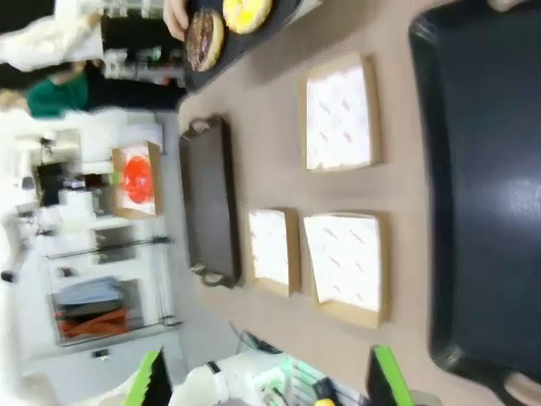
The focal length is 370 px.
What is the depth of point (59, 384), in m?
3.557
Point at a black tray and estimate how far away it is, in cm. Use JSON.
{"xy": [499, 75], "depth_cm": 27.2}
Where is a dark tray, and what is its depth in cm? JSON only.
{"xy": [205, 145], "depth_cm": 87.1}
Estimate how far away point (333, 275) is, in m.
0.538
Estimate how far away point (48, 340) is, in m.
3.489
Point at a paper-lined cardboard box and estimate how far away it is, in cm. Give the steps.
Pixel: (275, 270)
Endpoints: (273, 210), (276, 293)
Apparent size = √((276 − 273)² + (293 − 210)²) = 83 px
True size ≈ 15.1 cm
Depth = focal length × true size / apparent size = 370 × 15.1 / 83 = 67.3 cm
